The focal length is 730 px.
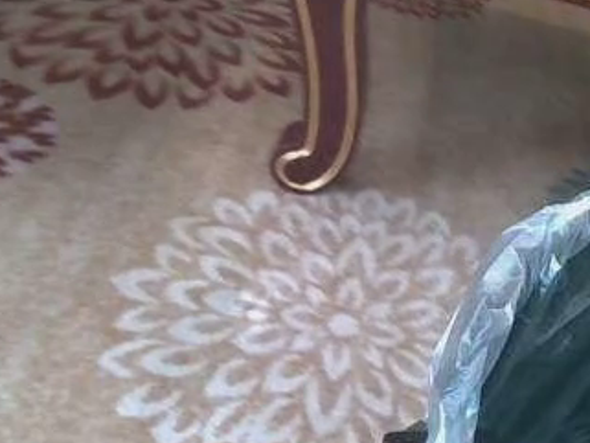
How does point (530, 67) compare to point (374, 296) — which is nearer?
point (374, 296)

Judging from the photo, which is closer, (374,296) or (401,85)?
(374,296)

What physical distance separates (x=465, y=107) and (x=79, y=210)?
0.565m

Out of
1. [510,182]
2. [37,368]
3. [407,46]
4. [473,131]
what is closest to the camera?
[37,368]

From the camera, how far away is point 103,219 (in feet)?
2.642

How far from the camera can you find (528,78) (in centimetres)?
116.1

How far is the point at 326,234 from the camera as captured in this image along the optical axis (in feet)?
2.716

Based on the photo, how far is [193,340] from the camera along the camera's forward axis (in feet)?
2.301

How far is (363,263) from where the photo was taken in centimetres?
80.3

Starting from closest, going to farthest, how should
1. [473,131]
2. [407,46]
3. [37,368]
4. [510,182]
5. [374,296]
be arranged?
[37,368] < [374,296] < [510,182] < [473,131] < [407,46]

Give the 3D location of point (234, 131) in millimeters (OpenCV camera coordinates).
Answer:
(-74, -112, 949)

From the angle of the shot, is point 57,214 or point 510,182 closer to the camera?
point 57,214

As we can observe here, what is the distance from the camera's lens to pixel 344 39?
742 mm

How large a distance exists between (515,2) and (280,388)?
3.268 ft

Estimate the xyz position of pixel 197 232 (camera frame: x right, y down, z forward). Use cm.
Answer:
(-10.3, 1.3, 80.8)

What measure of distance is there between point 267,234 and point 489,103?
463 mm

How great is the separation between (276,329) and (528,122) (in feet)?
1.845

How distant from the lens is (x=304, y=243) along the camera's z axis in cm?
81.4

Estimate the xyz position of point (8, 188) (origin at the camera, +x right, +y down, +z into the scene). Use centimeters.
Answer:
(-30.0, -3.3, 82.3)

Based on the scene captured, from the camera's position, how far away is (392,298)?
0.768 meters

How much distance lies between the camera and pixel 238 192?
863 millimetres

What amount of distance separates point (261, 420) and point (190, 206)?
0.283m

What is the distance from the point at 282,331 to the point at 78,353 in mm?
187
